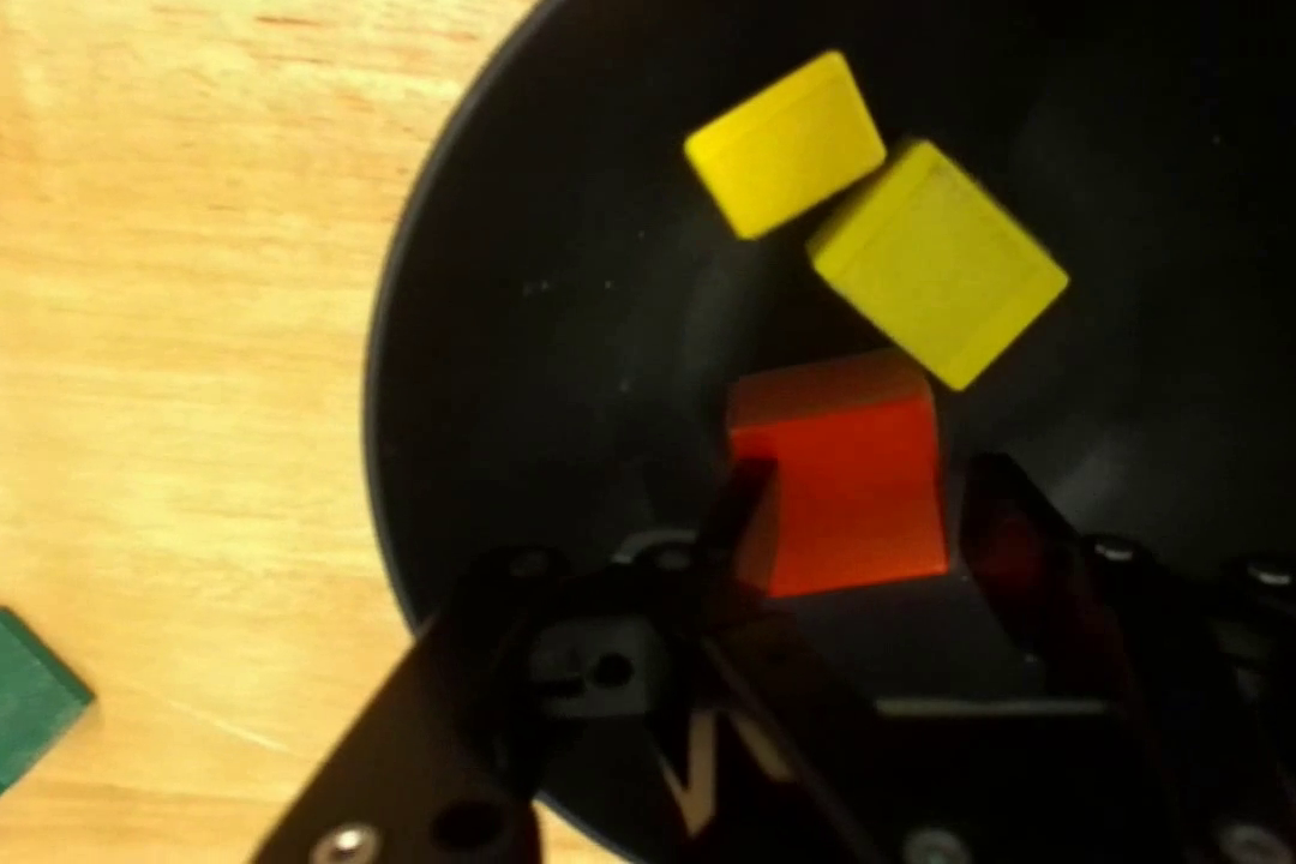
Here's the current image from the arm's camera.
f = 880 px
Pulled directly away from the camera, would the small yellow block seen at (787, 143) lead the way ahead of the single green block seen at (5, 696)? No.
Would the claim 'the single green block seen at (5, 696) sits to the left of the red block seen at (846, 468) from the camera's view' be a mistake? No.
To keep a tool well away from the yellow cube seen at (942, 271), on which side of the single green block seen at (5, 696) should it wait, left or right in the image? Left.
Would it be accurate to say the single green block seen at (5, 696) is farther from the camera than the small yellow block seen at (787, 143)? Yes.
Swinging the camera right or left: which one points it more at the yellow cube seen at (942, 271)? Right.
